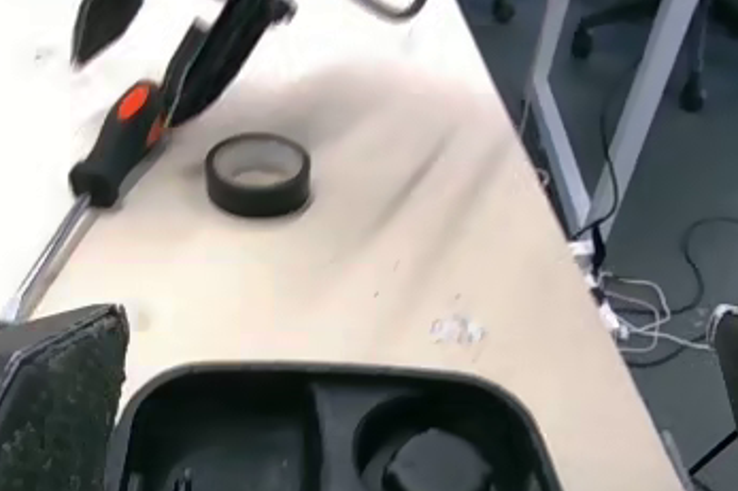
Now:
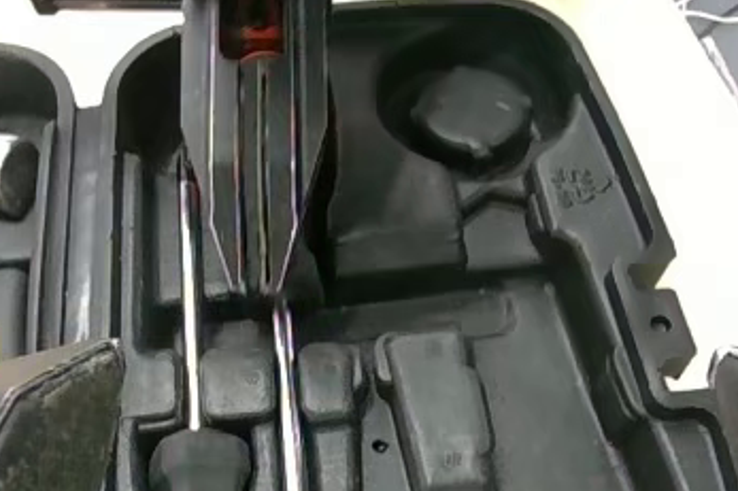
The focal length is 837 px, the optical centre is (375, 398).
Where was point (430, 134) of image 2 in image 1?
[401, 489]
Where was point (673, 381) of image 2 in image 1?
out of view
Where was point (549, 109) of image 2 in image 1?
[507, 480]
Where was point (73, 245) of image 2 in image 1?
out of view
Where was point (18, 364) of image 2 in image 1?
on the gripper
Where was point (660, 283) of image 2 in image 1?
out of view
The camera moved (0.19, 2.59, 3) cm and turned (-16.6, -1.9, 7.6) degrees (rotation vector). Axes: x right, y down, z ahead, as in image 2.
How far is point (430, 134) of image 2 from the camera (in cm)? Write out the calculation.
Match in image 1: (401, 489)
Lens distortion: small
With the camera's turn undone = (401, 489) rotated by (16.6, 1.9, -7.6) degrees = (425, 239)
Shift in y = 239 - 134 = 105 px
Pixels from centre = 239 - 398 = -159 px
Depth = (focal length × move down - pixels from centre × move ahead) / shift = (837 × 2.59 - (-159) × 3) / 105 = (2167.83 - (-477)) / 105 = 2644.83 / 105 = 25.2 cm
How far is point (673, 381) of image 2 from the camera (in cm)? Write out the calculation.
Match in image 1: out of view, so can't triangulate
Depth by eye ≈ 21.1 cm
